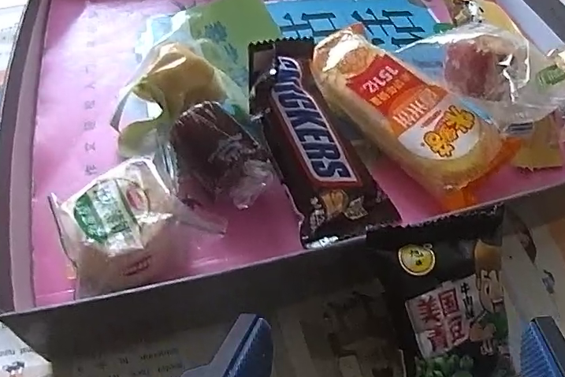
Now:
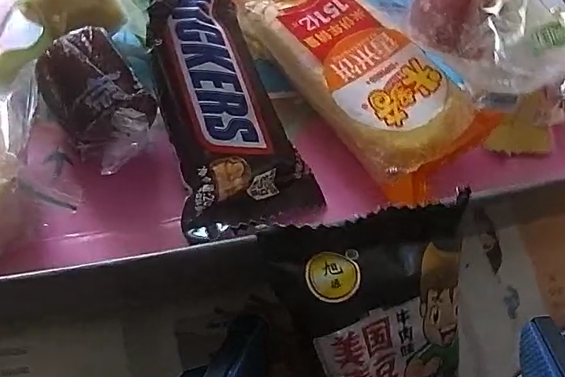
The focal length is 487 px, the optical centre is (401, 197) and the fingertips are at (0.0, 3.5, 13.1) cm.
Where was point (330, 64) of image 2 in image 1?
[392, 116]
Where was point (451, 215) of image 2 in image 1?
[493, 222]
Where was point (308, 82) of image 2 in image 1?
[376, 130]
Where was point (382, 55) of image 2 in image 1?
[429, 106]
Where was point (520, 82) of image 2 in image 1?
[532, 113]
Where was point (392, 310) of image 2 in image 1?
[457, 283]
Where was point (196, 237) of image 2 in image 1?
[314, 246]
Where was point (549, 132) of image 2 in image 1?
[561, 148]
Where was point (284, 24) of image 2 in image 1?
[353, 89]
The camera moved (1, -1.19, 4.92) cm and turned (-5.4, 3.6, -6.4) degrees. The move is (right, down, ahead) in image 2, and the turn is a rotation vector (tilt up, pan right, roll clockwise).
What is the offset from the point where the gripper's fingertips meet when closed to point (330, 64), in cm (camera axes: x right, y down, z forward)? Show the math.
In image 1: (392, 116)
Lens distortion: small
Corrected for the turn = (392, 116) rotated by (5.4, -3.6, 6.4) degrees = (373, 65)
Parallax in x = 373 − 330 = 43 px
Pixels from centre = 373 − 401 = -28 px
Depth = (focal length × move right − pixels from centre × move ahead) ÷ parallax = (487 × 1 − (-28) × 4.92) ÷ 43 = (487 − (-137.76)) ÷ 43 = 624.76 ÷ 43 = 14.5 cm
Right of the camera ≈ -2.2 cm
Down from the camera ≈ -4.1 cm
Offset = (right, down, depth) − fingertips = (-2.2, -4.1, 14.5) − (0.0, 3.5, 13.1) = (-2.2, -7.6, 1.4) cm
Between the fingers? no
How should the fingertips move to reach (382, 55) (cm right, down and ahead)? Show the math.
In image 1: (429, 106)
Lens distortion: small
Corrected for the turn = (429, 106) rotated by (5.4, -3.6, 6.4) degrees = (411, 60)
Parallax in x = 411 − 382 = 29 px
Pixels from centre = 411 − 401 = 10 px
Depth = (focal length × move right − pixels from centre × move ahead) ÷ parallax = (487 × 1 − 10 × 4.92) ÷ 29 = (487 − 49.2) ÷ 29 = 437.8 ÷ 29 = 15.1 cm
Right of the camera = (x − centre x) × depth ÷ focal length = (382 − 401) × 15.1 ÷ 487 = -0.6 cm
Down from the camera = (y − centre y) × depth ÷ focal length = (55 − 197) × 15.1 ÷ 487 = -4.4 cm
Offset = (right, down, depth) − fingertips = (-0.6, -4.4, 15.1) − (0.0, 3.5, 13.1) = (-0.6, -7.9, 2.0) cm
Between the fingers? no
